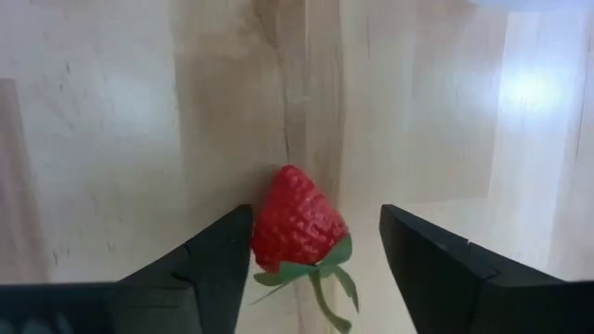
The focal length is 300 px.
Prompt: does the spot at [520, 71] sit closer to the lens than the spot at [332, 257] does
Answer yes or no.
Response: no

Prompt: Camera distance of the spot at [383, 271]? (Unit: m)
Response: 0.133 m

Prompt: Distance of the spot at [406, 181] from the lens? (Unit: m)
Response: 0.128 m

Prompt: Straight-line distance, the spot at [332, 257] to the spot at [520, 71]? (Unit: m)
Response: 0.119 m

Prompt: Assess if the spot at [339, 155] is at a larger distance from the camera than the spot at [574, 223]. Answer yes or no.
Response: no

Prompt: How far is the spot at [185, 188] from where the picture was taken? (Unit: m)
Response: 0.104 m

